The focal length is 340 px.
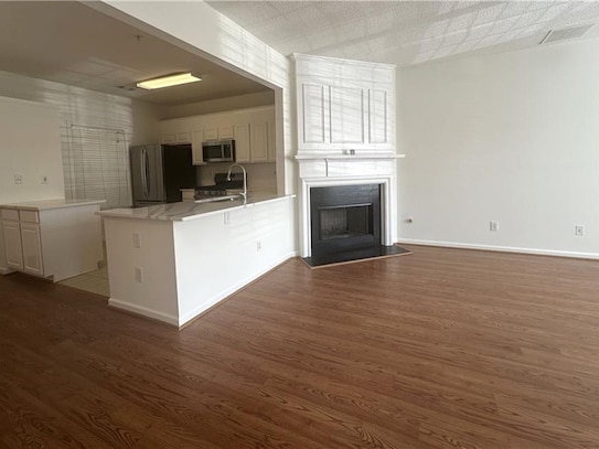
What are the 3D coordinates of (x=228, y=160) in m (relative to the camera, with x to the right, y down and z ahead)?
(-1.20, -1.10, 5.91)

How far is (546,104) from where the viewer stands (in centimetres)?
441

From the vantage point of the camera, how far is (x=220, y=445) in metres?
1.55

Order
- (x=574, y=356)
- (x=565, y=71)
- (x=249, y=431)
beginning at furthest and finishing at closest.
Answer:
1. (x=565, y=71)
2. (x=574, y=356)
3. (x=249, y=431)

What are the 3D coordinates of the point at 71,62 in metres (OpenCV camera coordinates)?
(-2.89, -2.05, 4.42)

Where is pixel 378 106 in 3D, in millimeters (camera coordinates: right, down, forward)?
(1188, -1761, 5097)

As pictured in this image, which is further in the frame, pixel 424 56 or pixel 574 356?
pixel 424 56

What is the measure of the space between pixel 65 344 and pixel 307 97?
3774 millimetres

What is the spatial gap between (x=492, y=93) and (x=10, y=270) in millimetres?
6794

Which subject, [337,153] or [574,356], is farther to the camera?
[337,153]

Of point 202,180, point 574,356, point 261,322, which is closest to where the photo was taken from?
point 574,356

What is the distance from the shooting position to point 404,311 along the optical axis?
2.92 meters

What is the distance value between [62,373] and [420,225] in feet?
15.7

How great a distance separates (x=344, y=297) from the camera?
3.30 m

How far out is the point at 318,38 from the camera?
3933 mm

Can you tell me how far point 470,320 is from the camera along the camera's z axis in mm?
2713

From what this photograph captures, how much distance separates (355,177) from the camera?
5001 millimetres

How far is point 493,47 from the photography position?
4431mm

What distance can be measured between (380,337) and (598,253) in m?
3.78

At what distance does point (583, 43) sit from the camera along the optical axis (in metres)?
4.15

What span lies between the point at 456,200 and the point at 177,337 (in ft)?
14.1

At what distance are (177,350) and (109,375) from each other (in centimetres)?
42

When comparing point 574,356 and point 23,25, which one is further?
point 23,25
